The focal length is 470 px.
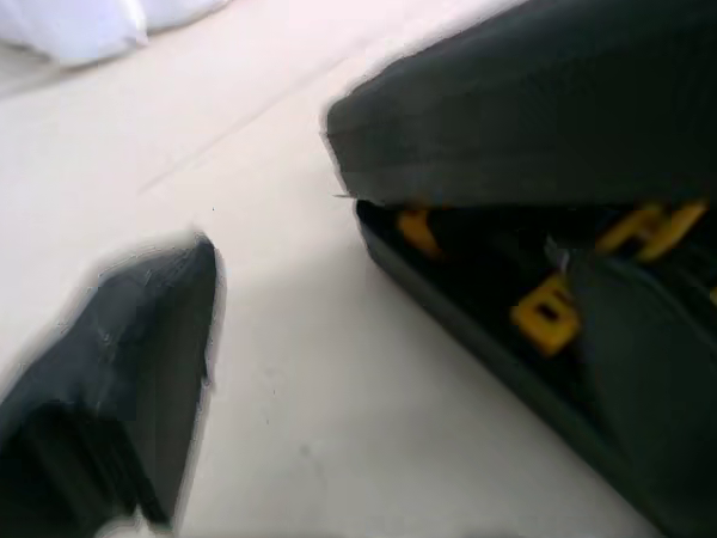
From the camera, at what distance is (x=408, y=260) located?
0.148 m

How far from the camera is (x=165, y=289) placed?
0.066 m

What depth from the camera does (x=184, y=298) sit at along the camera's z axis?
0.071 meters

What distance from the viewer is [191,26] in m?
0.409

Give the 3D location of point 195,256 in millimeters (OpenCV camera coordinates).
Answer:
(-28, -2, 82)

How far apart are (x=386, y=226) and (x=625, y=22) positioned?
0.342 ft

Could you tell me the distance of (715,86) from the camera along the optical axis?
4.9cm

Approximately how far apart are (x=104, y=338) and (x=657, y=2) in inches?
3.00

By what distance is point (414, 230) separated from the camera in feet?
0.479

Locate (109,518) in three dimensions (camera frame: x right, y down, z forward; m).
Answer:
(-0.034, 0.034, 0.064)

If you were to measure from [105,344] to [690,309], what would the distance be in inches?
3.04

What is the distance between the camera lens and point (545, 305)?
4.72 inches

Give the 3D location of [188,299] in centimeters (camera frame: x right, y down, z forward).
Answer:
(-2.6, 0.5, 7.2)

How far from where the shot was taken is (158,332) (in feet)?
0.205

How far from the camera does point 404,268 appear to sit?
0.493ft
